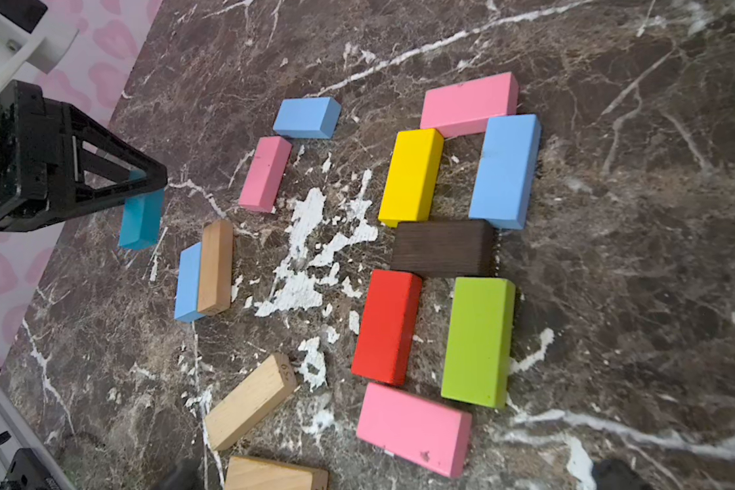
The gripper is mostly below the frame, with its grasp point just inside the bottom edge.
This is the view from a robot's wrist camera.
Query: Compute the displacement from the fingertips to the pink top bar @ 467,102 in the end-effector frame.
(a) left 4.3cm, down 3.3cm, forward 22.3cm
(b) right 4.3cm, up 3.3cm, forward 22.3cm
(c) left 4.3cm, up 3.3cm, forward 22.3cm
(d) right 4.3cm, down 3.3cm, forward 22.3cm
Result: b
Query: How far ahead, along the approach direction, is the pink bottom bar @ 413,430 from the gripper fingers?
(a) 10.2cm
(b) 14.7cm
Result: a
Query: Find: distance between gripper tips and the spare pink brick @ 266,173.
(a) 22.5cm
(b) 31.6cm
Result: b
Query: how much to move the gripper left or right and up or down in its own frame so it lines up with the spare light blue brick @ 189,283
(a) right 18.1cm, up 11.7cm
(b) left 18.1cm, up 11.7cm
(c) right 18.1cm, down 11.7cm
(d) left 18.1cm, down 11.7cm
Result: d
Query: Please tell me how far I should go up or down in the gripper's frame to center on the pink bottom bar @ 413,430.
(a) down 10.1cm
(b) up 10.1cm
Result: a
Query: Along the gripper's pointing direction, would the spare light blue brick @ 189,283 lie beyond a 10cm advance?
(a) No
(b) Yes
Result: b
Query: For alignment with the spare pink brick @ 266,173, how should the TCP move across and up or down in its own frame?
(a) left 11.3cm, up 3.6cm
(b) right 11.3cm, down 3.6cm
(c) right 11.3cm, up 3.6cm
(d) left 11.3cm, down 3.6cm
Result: d
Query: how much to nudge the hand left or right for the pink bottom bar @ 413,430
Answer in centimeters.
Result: Right 0.8cm.
